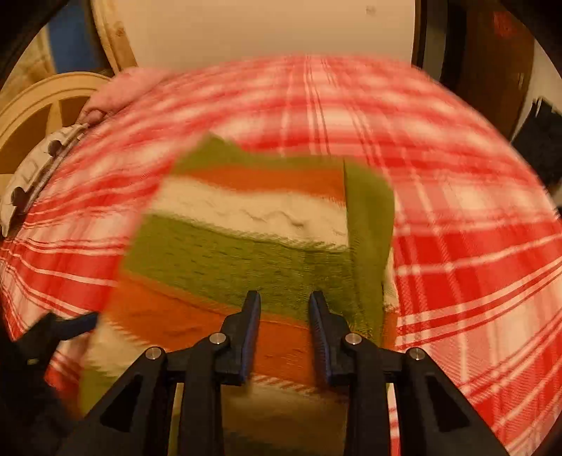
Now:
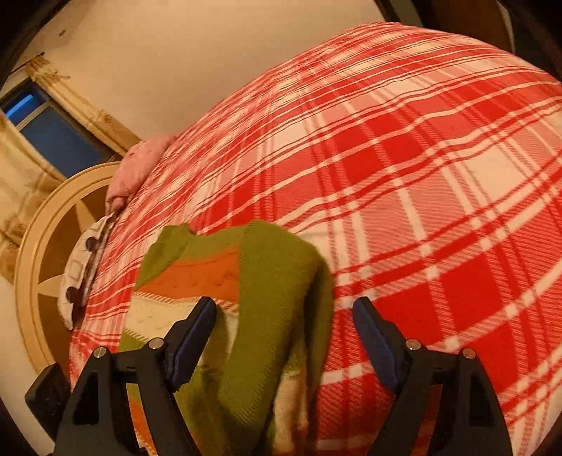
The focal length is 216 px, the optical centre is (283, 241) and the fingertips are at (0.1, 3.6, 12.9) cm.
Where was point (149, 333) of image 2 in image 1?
[204, 216]
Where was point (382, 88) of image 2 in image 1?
[409, 120]
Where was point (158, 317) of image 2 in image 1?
[220, 203]
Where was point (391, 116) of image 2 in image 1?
[414, 141]
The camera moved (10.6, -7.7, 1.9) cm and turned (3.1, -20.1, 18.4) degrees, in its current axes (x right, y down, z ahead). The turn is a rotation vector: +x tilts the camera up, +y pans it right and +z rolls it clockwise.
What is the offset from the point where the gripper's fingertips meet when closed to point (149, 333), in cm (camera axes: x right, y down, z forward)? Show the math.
Same point in image 1: (204, 216)
Lens distortion: too large to triangulate
Estimated depth ≈ 14.5 cm
Right of the camera ≈ -11.4 cm
Down from the camera ≈ 7.8 cm
From the fingertips = (right, down, depth) - fingertips = (-11.4, 7.8, 14.5) - (0.1, 3.6, 12.9) = (-11.5, 4.2, 1.6) cm
Would closing now pinch that exact spot? no
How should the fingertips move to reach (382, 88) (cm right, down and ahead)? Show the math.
Same point in image 1: (409, 120)
Lens distortion: too large to triangulate
Estimated depth ≈ 19.7 cm
Right of the camera ≈ 12.3 cm
Down from the camera ≈ -19.0 cm
From the fingertips = (right, down, depth) - fingertips = (12.3, -19.0, 19.7) - (0.1, 3.6, 12.9) = (12.2, -22.6, 6.8) cm
Would closing now pinch that exact spot? no
